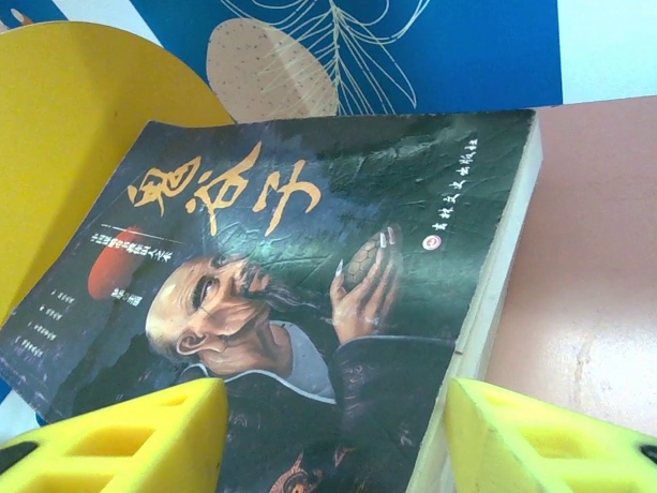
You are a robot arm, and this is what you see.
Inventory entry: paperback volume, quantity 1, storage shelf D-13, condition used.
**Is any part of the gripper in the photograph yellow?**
Yes, the gripper has yellow fingers.

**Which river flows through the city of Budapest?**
The Danube flows through Budapest.

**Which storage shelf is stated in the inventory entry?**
Shelf D-13

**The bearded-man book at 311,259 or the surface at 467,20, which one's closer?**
Comparing the surface at 467,20 with the bearded-man book at 311,259, the nearer to the camera is the bearded-man book at 311,259.

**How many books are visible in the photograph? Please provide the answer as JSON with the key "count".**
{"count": 1}

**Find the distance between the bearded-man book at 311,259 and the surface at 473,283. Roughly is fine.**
The bearded-man book at 311,259 and the surface at 473,283 are 57 millimeters apart.

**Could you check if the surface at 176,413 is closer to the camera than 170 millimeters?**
Yes.

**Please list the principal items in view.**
A book, yellow gripper fingers, a yellow rounded object, a pinkish surface and a blue patterned surface.

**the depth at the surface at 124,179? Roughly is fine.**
Seen from the camera, the surface at 124,179 lies at a depth of 229 millimeters.

